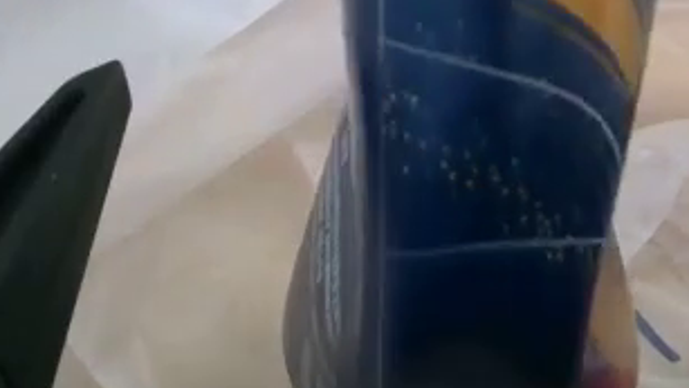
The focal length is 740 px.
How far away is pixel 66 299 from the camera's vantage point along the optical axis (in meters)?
0.096

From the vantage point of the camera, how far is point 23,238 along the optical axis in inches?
3.28

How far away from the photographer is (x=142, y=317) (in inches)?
5.93

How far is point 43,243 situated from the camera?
0.089m

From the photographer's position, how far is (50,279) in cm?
9.1

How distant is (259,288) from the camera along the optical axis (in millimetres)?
160

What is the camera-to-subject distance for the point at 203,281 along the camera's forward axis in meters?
0.158
